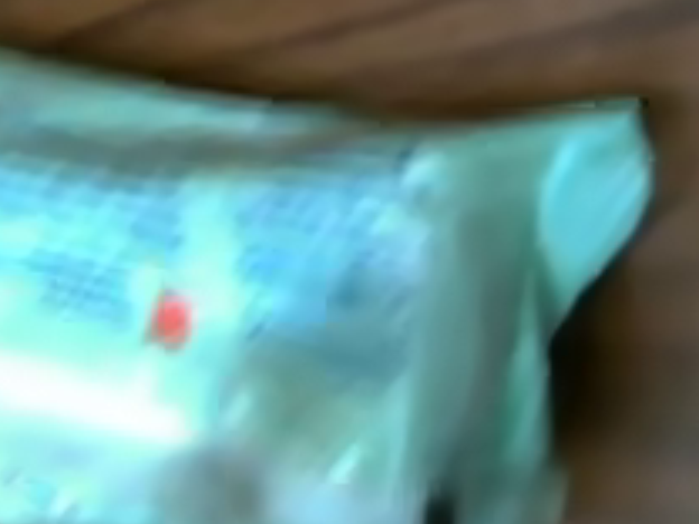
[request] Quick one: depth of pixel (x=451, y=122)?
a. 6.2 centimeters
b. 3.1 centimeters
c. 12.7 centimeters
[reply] c. 12.7 centimeters
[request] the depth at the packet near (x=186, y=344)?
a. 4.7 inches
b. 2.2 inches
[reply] a. 4.7 inches
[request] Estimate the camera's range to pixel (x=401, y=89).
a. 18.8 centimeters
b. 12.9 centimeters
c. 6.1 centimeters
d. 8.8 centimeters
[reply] b. 12.9 centimeters
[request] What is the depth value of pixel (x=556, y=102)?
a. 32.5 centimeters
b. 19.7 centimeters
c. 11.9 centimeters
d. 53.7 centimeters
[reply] c. 11.9 centimeters
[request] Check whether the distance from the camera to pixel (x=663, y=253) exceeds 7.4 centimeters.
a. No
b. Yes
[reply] b. Yes
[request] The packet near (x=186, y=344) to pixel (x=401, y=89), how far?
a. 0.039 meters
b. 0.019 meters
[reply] a. 0.039 meters
